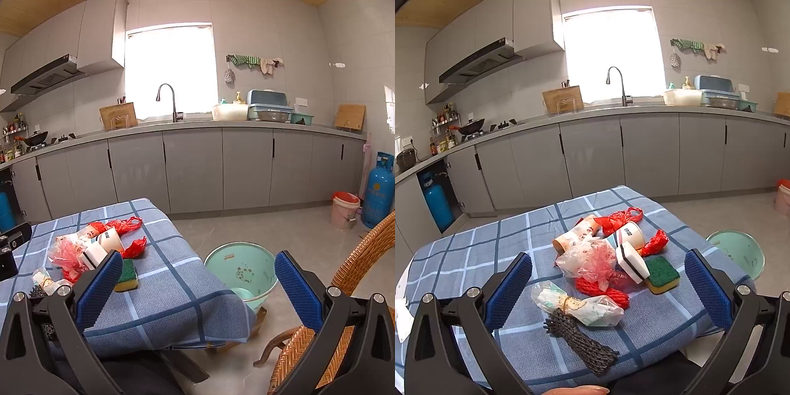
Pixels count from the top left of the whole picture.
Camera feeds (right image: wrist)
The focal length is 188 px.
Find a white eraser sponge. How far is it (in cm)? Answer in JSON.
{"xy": [631, 261], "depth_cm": 28.1}
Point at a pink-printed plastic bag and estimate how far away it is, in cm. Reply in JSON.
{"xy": [587, 258], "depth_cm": 28.2}
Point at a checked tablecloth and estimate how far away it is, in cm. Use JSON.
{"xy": [487, 243], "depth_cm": 46.7}
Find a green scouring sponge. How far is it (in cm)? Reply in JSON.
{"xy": [662, 273], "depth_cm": 30.0}
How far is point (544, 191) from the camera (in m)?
1.480
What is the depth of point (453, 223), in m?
1.436
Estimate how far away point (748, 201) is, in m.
1.336
